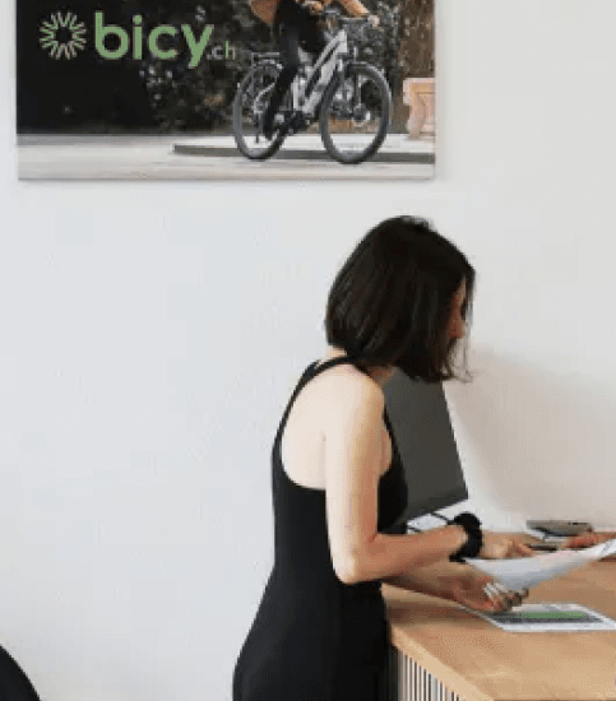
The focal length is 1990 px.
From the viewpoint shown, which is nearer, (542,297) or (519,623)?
(519,623)

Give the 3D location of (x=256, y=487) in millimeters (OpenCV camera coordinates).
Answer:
(-106, 287, 4161)

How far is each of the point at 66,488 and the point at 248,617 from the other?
18.3 inches

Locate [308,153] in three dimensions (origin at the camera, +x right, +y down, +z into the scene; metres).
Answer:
(0.00, -0.41, 4.13)

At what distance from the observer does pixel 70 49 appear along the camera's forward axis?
409 centimetres

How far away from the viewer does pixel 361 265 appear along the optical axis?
2.97 meters

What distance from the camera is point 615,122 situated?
4177mm

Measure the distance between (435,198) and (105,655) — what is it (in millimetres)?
1179

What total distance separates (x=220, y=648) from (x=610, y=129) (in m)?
1.36

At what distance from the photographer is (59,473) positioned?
163 inches

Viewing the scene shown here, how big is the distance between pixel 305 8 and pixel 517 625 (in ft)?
5.17

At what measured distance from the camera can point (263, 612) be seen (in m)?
3.07

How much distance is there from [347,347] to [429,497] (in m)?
0.94

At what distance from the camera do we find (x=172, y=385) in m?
4.15

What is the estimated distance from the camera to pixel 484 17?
414 cm

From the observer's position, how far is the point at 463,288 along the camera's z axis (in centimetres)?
303

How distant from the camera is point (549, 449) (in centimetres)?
422

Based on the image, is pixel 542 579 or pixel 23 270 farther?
pixel 23 270

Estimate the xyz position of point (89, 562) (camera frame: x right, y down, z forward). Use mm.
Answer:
(-453, 442, 4151)

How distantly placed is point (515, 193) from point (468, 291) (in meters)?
1.15

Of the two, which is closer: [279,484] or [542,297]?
[279,484]
